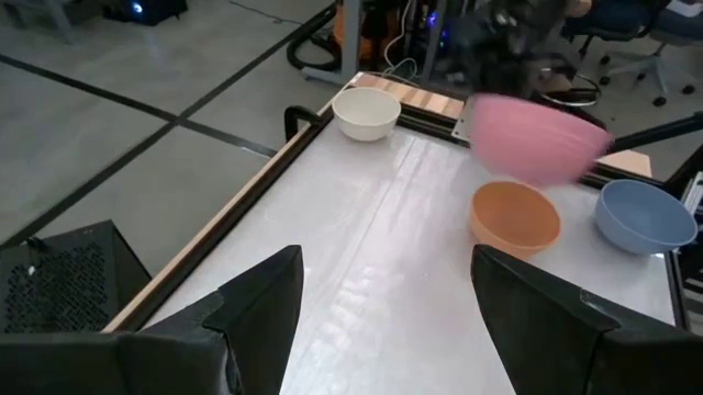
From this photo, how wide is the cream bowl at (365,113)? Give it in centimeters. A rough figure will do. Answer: 15 centimeters
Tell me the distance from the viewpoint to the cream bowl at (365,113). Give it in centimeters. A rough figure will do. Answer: 86 centimeters
